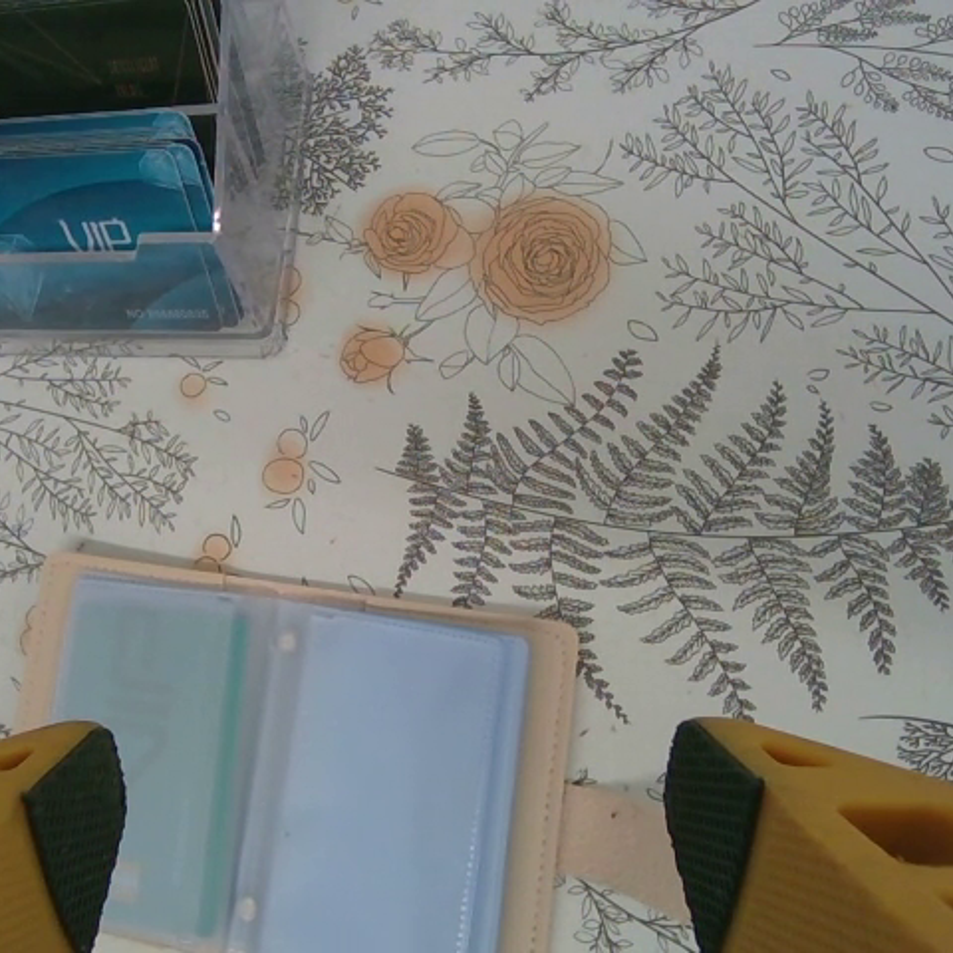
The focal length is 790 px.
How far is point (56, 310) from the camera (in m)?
0.241
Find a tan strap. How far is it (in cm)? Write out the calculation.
Position in the image: (616, 844)
Edge pixels: (614, 888), (649, 800)
Apparent size = sqrt((649 - 614)**2 + (888 - 800)**2) = 95 px
Real size ~ 2.4 cm
Depth = focal length * real size / apparent size = 790 * 2.4 / 95 = 20.0 cm
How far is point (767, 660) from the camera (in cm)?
19.7
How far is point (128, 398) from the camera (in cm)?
25.1
